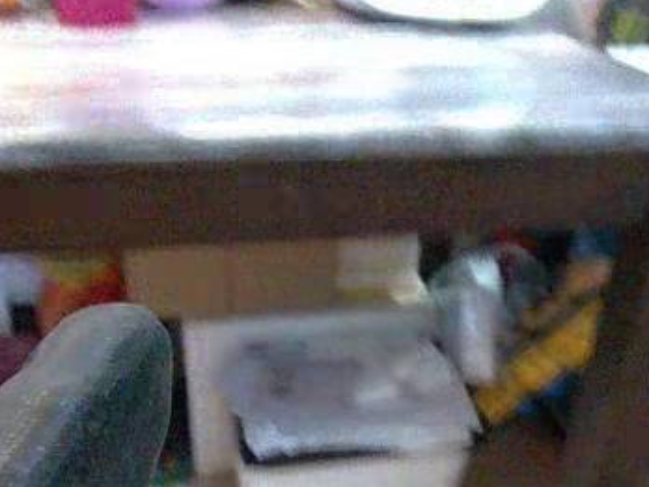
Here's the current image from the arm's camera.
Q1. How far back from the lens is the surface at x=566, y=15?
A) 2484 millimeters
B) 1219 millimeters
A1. B

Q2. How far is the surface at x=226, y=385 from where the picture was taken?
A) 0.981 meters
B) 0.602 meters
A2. A

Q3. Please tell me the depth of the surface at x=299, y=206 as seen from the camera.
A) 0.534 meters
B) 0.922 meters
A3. A

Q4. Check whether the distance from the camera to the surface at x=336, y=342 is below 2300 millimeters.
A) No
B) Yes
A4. B

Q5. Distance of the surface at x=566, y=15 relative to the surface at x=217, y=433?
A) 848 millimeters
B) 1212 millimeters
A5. A

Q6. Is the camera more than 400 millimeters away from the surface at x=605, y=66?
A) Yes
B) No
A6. A

